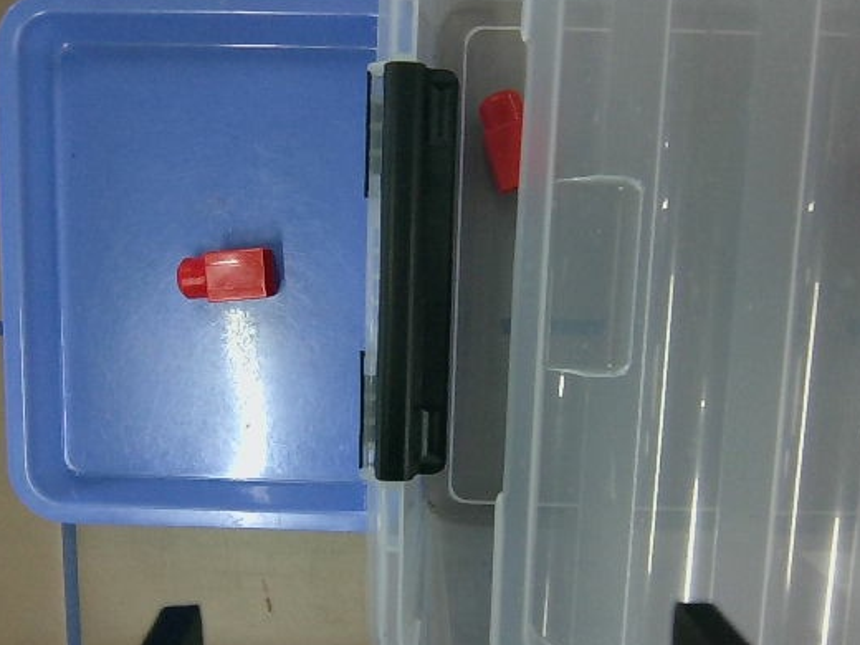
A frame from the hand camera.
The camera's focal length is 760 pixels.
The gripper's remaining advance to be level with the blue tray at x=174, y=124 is 14 inches.
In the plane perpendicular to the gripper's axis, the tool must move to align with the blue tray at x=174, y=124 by 6 inches to the left and 6 inches up.
